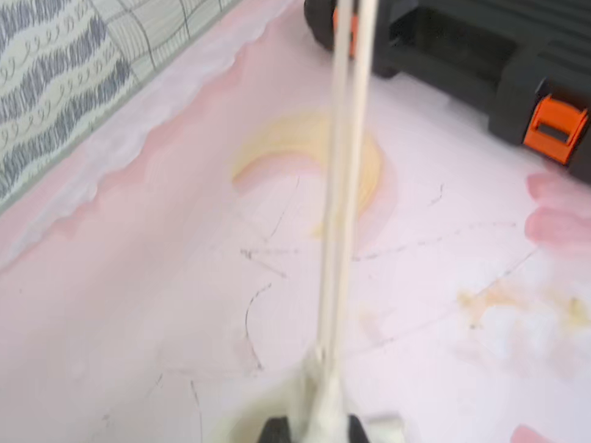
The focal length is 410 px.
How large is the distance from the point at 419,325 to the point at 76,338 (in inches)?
11.44

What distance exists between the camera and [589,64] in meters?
0.301

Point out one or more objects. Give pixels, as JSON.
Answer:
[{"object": "cord", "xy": [353, 104]}]

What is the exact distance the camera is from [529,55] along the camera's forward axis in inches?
12.60

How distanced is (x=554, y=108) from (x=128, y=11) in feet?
1.580

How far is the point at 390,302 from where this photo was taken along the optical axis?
323 mm

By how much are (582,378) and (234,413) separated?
242 millimetres

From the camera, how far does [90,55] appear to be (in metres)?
0.499

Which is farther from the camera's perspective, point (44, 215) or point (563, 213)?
point (44, 215)

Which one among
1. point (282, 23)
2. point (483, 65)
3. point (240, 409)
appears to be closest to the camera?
point (240, 409)

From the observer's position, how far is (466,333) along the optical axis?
0.300 m

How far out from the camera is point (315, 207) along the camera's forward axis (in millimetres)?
384

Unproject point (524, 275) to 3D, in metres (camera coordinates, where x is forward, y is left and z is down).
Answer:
(0.311, -0.177, 0.039)

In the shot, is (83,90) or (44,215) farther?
(83,90)

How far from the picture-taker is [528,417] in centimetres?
26.6

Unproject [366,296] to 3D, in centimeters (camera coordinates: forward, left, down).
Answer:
(33.1, -5.8, 5.6)

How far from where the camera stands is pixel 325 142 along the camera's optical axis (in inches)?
16.54

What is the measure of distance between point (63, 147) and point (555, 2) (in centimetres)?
55.3
